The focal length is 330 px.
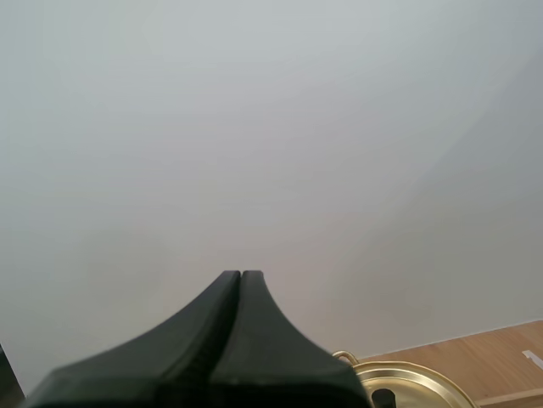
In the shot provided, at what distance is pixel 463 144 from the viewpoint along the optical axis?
0.477 meters

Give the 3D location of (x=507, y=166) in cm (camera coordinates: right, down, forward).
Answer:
(34.0, -5.5, 48.2)

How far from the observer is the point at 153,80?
1.507 ft

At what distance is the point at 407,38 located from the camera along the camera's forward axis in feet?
1.497

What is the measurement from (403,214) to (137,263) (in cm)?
41.1

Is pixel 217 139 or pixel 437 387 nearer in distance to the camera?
pixel 437 387

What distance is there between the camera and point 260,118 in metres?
0.470

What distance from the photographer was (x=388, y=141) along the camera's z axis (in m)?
0.476

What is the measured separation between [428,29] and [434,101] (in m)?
0.099

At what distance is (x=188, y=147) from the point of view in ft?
1.565

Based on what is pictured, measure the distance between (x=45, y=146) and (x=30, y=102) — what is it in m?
0.063

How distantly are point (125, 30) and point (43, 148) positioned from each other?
207 mm

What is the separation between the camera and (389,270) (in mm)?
509

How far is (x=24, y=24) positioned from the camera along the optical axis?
1.462ft

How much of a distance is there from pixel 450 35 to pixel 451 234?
285mm

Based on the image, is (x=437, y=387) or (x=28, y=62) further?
(x=28, y=62)

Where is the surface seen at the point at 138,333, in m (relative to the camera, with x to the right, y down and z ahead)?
(-0.223, 0.210, 0.526)

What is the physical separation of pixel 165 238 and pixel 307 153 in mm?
249

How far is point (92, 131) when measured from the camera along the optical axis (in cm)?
47.2

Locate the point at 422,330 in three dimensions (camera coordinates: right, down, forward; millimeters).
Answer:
(232, 204, 526)

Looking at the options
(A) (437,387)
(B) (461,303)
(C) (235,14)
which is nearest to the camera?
(A) (437,387)

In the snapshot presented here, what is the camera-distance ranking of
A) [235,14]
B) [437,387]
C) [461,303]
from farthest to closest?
[461,303] → [235,14] → [437,387]
